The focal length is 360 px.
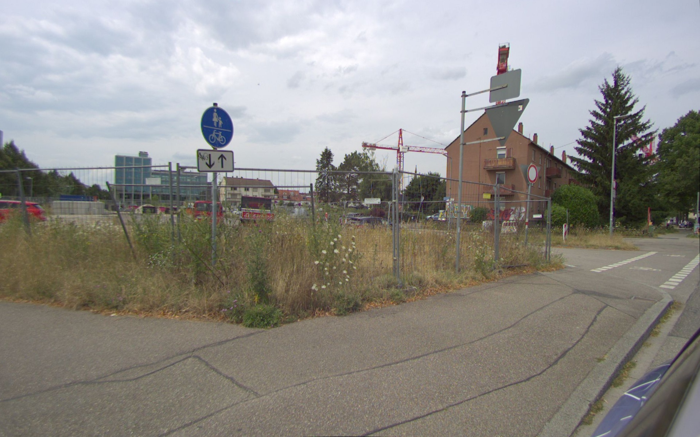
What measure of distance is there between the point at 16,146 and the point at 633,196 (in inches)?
4088

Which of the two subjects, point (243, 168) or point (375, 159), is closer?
point (243, 168)

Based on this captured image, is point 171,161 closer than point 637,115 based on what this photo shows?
Yes

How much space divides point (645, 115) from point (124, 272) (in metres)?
51.5

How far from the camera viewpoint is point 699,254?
16.2 metres

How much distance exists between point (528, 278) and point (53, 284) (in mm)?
8396

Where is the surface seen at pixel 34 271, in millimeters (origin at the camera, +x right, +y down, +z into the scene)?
(-4505, 801, 5245)

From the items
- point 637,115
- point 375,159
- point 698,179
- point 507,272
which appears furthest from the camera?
point 375,159

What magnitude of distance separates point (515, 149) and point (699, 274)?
32.1 metres

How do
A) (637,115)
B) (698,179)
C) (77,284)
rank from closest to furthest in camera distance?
(77,284) < (637,115) < (698,179)

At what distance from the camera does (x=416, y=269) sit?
6.59 metres

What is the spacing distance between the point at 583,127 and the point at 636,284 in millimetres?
44879

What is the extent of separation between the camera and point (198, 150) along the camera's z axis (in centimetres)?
528

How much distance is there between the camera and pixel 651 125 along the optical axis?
4170cm

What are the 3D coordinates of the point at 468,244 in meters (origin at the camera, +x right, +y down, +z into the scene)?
(2.75, 0.66, 8.10)

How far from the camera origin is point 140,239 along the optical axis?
7.16 m

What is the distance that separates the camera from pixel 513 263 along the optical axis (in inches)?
337

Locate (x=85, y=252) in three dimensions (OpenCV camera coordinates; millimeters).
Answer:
(-4370, 625, 6080)

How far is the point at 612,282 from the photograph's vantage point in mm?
7999

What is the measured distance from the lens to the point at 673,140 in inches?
2259

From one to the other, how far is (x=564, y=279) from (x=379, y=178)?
57.9 m

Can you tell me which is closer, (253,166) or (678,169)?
(253,166)

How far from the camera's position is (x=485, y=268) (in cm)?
760
